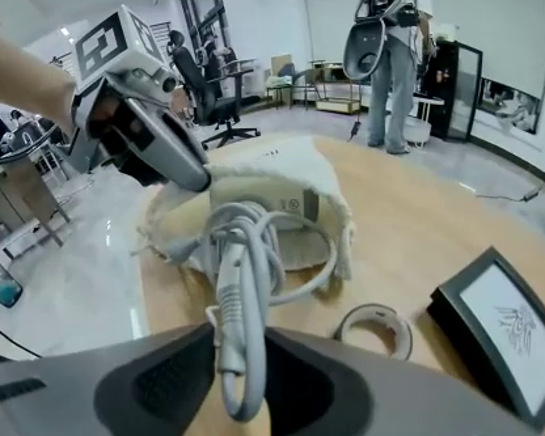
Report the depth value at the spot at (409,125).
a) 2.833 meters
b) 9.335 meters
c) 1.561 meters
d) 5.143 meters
c) 1.561 meters
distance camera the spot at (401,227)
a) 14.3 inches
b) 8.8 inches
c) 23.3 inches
b) 8.8 inches
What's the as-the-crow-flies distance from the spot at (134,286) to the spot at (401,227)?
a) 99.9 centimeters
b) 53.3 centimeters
a) 99.9 centimeters
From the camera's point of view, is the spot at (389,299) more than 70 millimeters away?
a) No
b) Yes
b) Yes
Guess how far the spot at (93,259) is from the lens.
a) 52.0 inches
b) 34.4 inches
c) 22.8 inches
b) 34.4 inches
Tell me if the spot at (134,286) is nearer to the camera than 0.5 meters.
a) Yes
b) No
b) No
